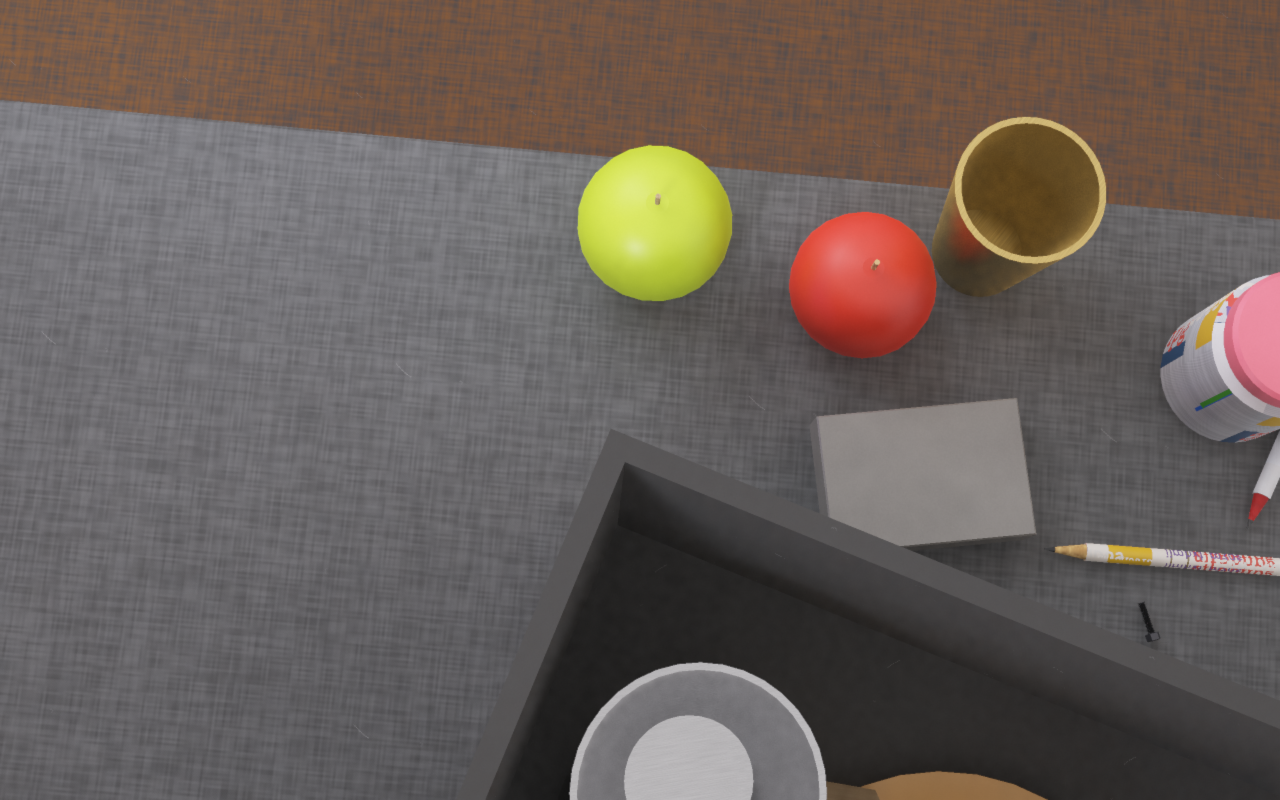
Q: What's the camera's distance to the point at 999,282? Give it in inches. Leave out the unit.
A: 31.5
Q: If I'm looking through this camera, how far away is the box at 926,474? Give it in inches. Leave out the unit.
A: 31.5
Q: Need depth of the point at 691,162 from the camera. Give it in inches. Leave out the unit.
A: 31.2
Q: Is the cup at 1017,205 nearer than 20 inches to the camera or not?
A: No.
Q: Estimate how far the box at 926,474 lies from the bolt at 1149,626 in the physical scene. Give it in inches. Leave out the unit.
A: 5.4
